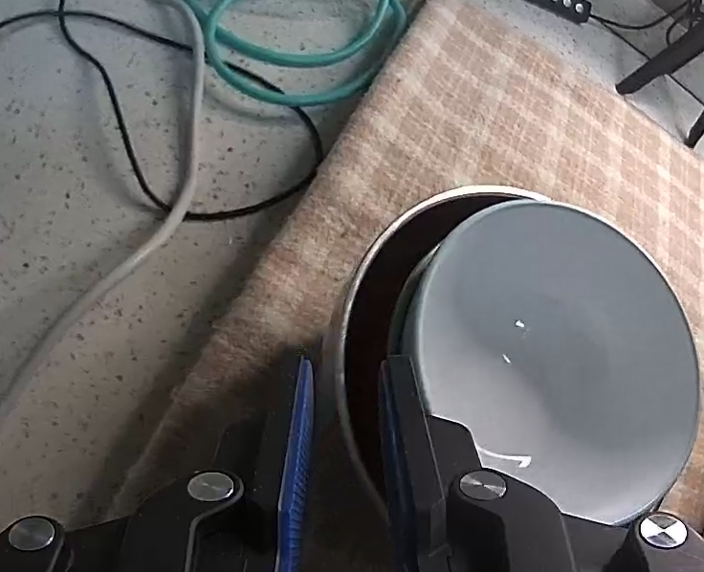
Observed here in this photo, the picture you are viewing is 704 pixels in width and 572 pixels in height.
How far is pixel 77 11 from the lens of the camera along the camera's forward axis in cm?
28.7

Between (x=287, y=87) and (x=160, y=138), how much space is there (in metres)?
0.084

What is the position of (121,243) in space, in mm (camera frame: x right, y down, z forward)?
(-106, -18, 258)

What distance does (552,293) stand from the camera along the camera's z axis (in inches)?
7.41

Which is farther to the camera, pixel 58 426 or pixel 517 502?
pixel 58 426

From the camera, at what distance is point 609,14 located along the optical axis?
474mm

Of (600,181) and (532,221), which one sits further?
(600,181)

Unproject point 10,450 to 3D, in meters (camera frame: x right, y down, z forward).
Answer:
(-0.140, 0.071, 0.208)

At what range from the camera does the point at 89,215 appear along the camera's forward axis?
0.842 feet

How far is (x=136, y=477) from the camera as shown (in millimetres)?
196

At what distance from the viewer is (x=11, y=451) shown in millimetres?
208

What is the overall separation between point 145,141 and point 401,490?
0.247 m

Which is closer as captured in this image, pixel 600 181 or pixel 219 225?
pixel 219 225

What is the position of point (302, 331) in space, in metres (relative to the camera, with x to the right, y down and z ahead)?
(-0.020, 0.019, 0.240)

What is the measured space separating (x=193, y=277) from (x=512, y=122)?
8.00 inches

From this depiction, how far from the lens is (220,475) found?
0.282ft

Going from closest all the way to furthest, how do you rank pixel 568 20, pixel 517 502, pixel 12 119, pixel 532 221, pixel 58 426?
pixel 517 502, pixel 532 221, pixel 58 426, pixel 12 119, pixel 568 20

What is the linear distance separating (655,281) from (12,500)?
0.858 ft

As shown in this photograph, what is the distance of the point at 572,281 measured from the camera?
7.46 inches

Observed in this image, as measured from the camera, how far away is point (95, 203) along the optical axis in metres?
0.260

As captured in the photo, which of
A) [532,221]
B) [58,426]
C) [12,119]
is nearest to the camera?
[532,221]

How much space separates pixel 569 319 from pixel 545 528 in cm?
12.5

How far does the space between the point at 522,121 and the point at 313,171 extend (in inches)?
5.25
